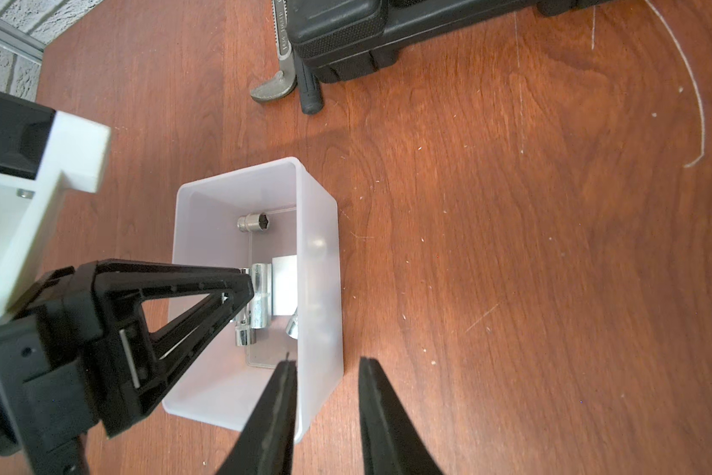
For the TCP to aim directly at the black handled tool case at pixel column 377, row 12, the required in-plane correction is 3 cm right and 11 cm up.
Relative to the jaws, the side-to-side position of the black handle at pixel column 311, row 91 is 2 cm left.
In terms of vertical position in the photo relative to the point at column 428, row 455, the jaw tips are further up.
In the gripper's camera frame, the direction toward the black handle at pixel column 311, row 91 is up.
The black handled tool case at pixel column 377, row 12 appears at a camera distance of 18 cm.
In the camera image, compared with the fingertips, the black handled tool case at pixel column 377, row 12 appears higher.
